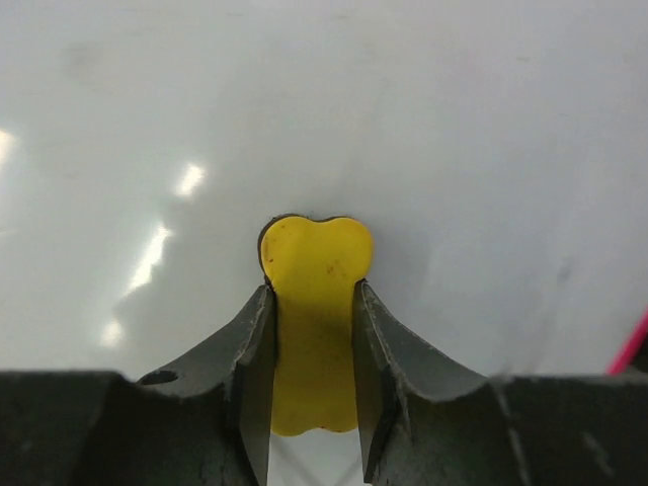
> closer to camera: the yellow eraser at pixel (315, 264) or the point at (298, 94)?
The yellow eraser at pixel (315, 264) is in front.
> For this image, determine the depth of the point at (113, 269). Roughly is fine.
The depth is 167 mm.
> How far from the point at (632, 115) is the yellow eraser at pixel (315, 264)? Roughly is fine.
Approximately 166 mm.
